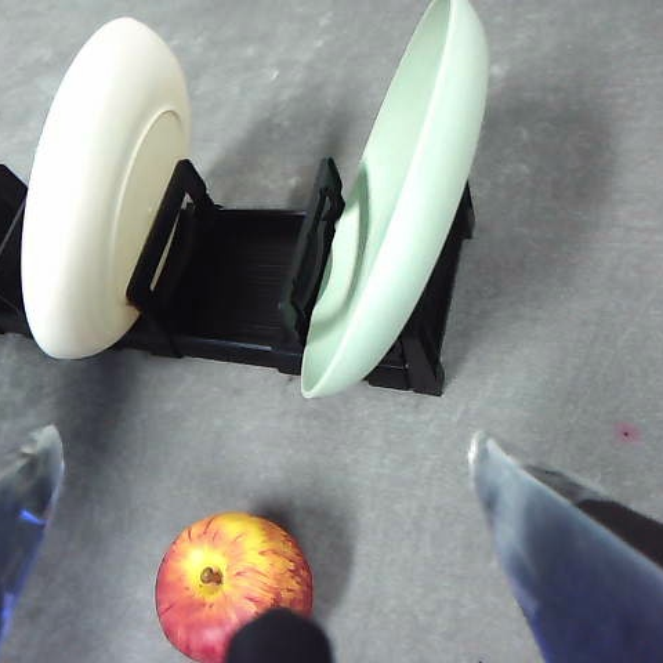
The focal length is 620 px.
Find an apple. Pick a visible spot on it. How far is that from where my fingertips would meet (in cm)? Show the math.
Where the fingertips would meet: pixel (268, 449), depth ≈ 13.4 cm
Apple: pixel (232, 582), depth ≈ 28.1 cm
Forward = object depth − fingertip depth = 28.1 − 13.4 = 14.7 cm
Right of the fingertips ≈ -1.6 cm
Down from the fingertips ≈ 8.8 cm
Straight-line distance = √(forward² + right² + down²) = √(14.7² + (-1.6)² + 8.8²) = 17.2 cm
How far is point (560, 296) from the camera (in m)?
0.349
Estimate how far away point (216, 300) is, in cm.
43.1
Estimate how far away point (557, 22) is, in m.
0.434
